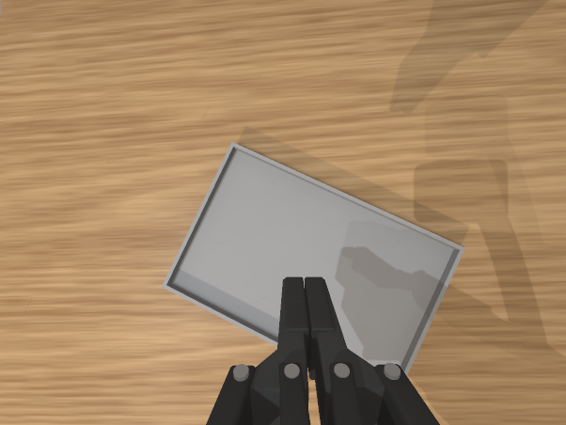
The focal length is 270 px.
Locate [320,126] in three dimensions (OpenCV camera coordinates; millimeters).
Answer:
(33, -76, 239)

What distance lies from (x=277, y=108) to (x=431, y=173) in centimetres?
14.5

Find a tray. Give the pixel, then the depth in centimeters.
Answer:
(305, 237), 23.0 centimeters

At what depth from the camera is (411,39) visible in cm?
24.0

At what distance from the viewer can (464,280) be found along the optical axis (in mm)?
221

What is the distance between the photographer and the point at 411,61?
0.781 feet

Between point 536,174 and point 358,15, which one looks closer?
point 536,174

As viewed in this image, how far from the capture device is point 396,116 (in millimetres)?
235

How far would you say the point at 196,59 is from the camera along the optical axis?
0.253 m

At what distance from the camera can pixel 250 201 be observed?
0.773ft

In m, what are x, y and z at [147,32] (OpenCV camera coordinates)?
(-0.128, -0.170, 0.259)

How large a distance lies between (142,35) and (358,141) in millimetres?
226

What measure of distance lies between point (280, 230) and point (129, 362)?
0.581 feet

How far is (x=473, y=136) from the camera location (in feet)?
0.752

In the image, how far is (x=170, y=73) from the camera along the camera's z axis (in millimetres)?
254

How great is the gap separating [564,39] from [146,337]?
17.41 inches
